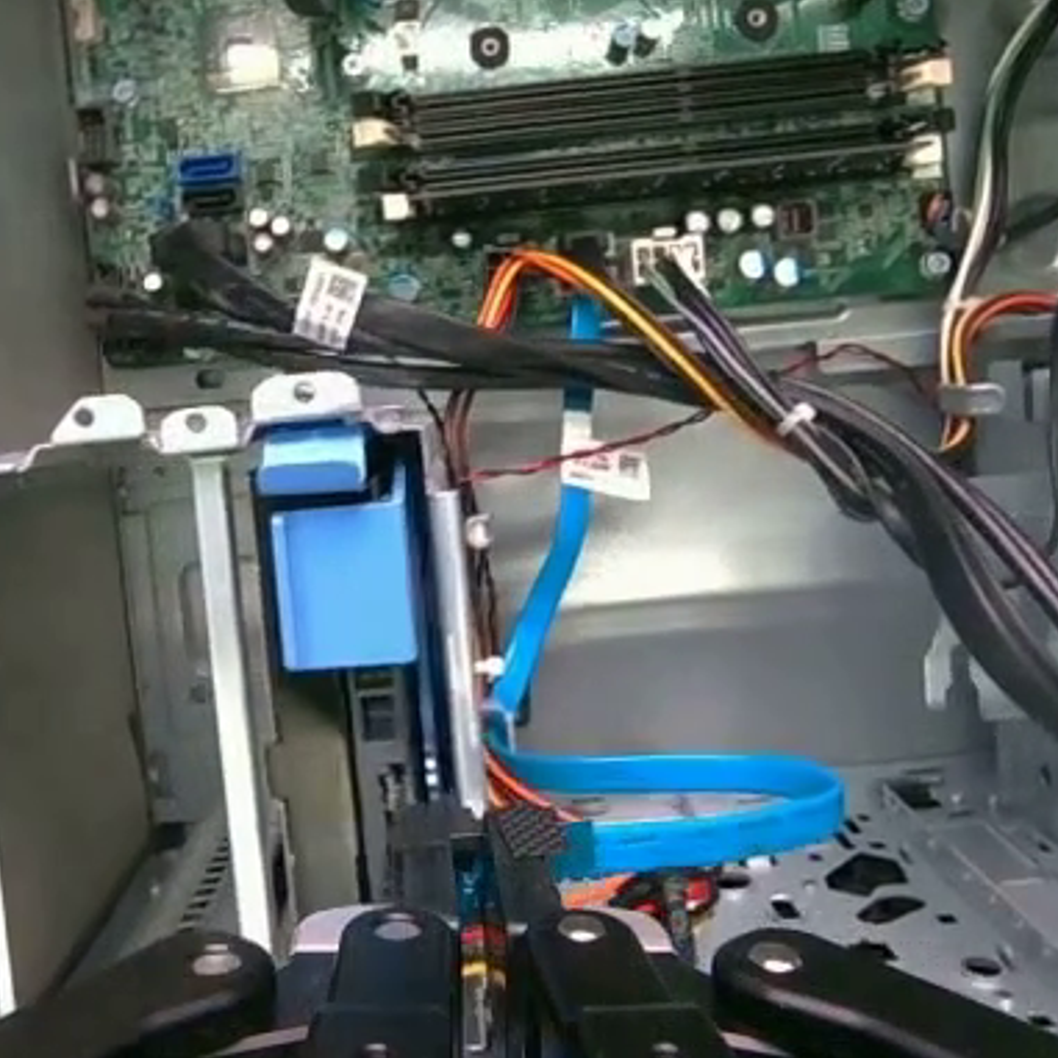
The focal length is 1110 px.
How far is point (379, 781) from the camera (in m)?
0.183
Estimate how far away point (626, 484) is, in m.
0.272
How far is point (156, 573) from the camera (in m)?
0.335
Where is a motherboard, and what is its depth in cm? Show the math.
Location: (415, 18)
Endpoints: (68, 34), (937, 34)
Span in the image = 937 - 68 = 869 px
Real span ≈ 24.3 cm
Distance from the camera = focal length × real span / span in the image = 1110 × 24.3 / 869 = 31.0 cm
